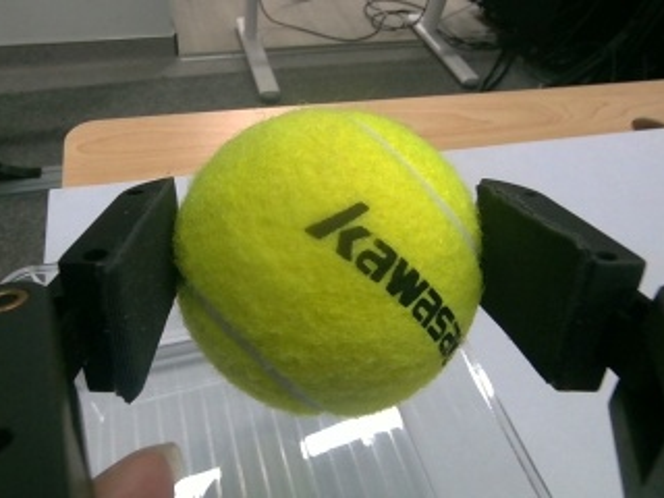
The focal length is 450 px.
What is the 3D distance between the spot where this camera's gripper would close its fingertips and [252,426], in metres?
0.137

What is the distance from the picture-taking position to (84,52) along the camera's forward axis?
1.510m

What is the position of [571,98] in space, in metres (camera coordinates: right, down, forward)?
(0.254, -0.161, 0.500)

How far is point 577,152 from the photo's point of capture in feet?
1.295

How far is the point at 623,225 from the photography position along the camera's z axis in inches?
13.50

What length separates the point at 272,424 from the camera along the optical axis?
210 millimetres

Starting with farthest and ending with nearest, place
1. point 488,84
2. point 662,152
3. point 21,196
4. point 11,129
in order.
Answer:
point 488,84 > point 11,129 > point 21,196 > point 662,152

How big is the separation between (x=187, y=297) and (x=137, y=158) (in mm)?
296

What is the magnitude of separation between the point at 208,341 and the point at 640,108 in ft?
1.898

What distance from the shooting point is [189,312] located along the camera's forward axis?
0.082 m

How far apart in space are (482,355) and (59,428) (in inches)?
9.24

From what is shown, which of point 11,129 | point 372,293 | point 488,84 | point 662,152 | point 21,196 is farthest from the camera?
point 488,84

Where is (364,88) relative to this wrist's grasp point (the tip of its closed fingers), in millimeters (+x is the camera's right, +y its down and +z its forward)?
(119, -593, 1580)

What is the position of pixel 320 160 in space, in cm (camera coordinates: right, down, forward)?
(-0.2, -1.4, 7.1)

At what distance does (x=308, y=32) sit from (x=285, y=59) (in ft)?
0.865

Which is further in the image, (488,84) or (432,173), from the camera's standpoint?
(488,84)

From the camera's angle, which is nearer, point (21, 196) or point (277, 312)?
point (277, 312)

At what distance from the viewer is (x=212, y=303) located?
74mm

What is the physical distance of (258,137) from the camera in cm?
7.7

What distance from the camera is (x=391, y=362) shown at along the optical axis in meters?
0.072

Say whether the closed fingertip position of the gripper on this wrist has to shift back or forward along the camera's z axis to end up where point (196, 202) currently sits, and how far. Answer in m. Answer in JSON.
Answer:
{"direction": "back", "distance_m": 0.030}

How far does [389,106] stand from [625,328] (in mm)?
385

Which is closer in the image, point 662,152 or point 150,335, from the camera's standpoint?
point 150,335

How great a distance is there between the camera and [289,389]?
0.076m

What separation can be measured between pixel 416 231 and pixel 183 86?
5.392 feet

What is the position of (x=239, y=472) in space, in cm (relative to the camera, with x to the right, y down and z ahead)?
(-4.1, 9.8, 19.4)

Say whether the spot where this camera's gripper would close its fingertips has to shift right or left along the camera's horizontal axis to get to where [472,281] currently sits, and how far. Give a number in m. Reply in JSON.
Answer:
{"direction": "right", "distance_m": 0.028}
